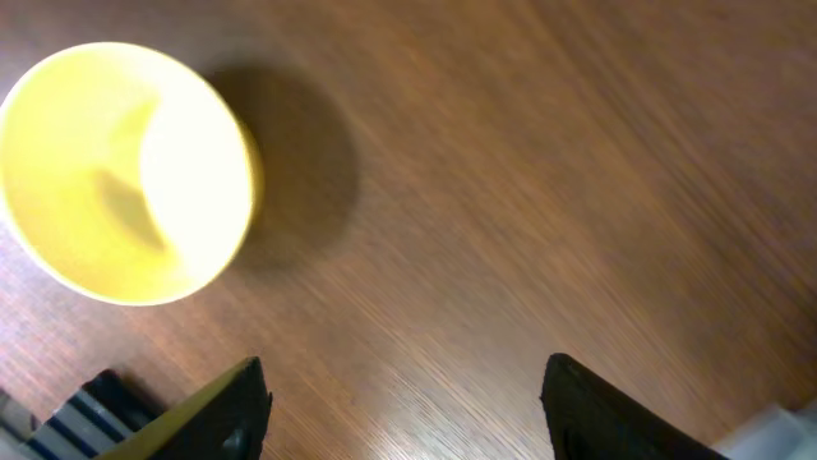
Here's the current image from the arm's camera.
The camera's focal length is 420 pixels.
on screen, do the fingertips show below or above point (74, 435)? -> Above.
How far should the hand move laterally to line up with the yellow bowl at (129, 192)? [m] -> 0.160 m to the left.
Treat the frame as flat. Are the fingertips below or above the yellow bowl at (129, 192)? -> Below.
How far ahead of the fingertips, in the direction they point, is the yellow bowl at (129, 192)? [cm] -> 15.0 cm.
